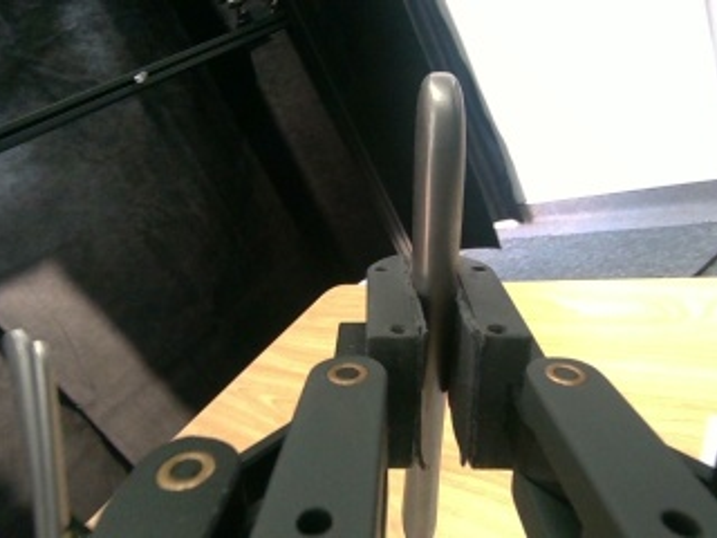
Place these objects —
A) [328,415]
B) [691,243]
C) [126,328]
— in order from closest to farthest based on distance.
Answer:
[328,415] → [126,328] → [691,243]

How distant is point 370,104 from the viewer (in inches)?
57.05

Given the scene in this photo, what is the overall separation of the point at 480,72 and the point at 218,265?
3.918 feet

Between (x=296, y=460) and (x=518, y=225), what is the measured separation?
2.082 m

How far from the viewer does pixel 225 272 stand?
54.09 inches

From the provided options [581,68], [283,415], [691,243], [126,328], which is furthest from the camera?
[581,68]

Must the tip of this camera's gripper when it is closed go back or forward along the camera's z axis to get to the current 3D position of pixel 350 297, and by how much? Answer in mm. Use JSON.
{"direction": "forward", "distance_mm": 540}

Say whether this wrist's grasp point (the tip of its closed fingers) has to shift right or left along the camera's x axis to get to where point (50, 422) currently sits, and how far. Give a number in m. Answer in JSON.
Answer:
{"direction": "left", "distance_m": 0.148}

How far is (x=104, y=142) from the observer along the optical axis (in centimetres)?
117.8

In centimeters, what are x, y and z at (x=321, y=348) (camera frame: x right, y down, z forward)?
(-4.2, 9.2, 56.7)

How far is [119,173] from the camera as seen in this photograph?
1202mm

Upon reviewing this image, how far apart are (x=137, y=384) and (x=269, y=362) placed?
0.788 metres

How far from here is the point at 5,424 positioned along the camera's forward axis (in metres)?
1.068

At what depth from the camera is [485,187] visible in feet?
6.588

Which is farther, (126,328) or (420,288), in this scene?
(126,328)

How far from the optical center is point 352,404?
0.064m

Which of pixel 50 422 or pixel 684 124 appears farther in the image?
pixel 684 124

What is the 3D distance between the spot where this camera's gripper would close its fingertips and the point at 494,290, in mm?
25

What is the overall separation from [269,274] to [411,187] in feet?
1.689

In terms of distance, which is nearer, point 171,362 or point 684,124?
point 171,362

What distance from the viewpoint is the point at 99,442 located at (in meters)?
1.184

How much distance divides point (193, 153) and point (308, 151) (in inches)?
14.95

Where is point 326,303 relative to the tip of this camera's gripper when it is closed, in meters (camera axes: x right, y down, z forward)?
(-0.059, 0.041, 0.561)

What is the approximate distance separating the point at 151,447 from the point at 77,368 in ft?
0.891

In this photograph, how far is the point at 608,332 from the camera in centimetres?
36.5

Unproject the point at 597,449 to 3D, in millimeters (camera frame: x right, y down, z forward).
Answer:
(28, 21, 55)

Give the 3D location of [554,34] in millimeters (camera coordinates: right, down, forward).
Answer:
(637, -761, 1540)
